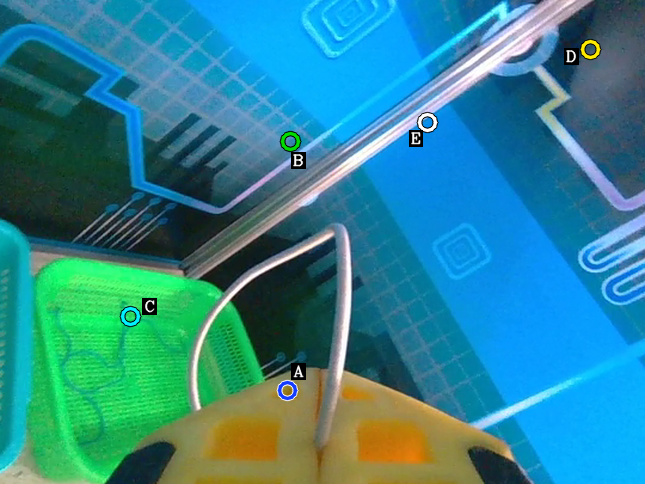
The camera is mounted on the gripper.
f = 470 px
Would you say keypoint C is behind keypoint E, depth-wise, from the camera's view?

No.

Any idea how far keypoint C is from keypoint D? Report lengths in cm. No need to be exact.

~83 centimeters.

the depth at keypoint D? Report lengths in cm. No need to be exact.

~72 centimeters.

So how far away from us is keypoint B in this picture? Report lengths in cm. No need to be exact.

~77 centimeters.

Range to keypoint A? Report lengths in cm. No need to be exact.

~8 centimeters.

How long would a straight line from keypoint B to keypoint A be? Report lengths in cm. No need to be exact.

~72 centimeters.

